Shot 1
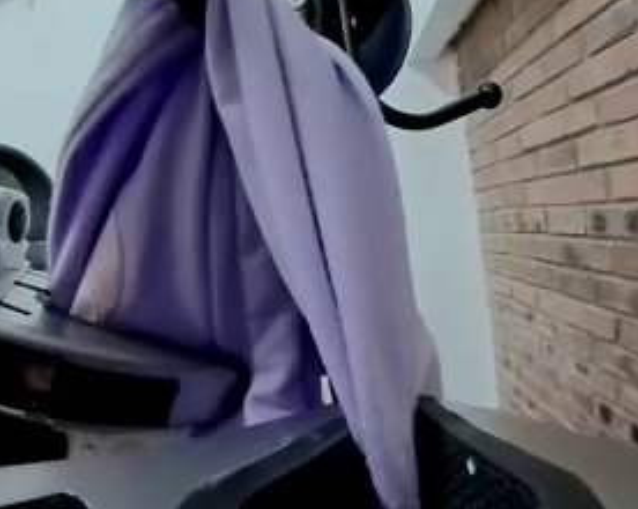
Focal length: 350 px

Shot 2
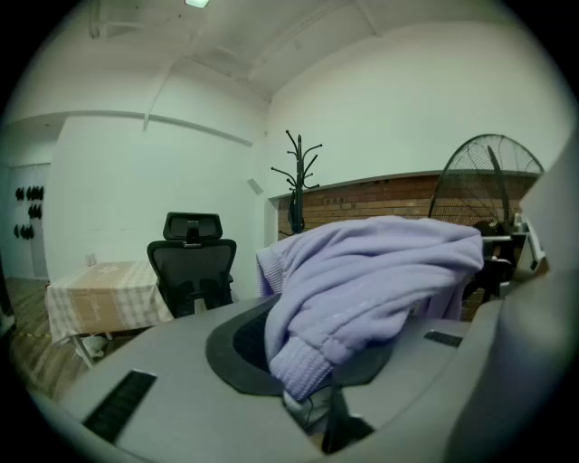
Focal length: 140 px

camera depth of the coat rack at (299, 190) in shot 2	871 millimetres
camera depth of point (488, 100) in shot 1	221 millimetres
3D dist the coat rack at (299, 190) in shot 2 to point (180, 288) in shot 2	997 millimetres
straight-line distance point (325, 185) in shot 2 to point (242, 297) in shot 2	1559 millimetres
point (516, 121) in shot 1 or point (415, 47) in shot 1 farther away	point (415, 47) in shot 1
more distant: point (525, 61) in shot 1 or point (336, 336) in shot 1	point (525, 61) in shot 1
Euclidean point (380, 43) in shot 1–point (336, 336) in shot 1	211 millimetres
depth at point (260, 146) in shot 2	1595 millimetres
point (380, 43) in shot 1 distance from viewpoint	215 millimetres
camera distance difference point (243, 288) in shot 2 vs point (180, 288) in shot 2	878 millimetres
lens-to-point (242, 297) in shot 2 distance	1538 millimetres
